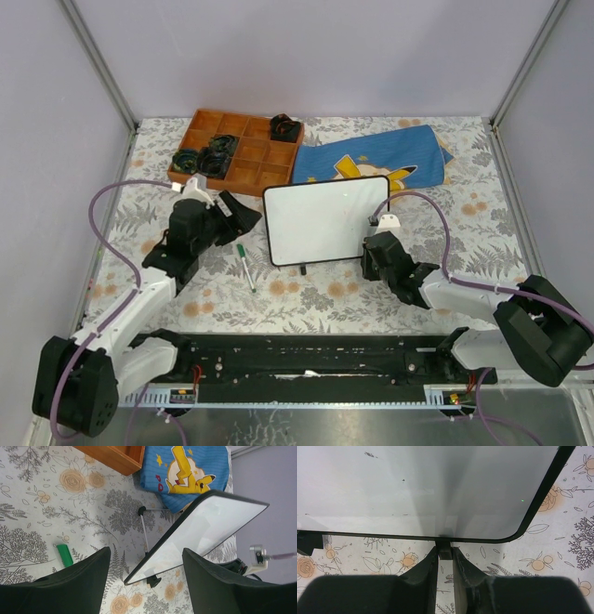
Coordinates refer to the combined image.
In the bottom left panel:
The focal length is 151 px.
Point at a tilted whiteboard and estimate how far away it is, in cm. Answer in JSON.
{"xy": [203, 530], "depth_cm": 22.6}
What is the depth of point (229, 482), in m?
0.719
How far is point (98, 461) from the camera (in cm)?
27.5
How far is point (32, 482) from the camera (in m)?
0.208
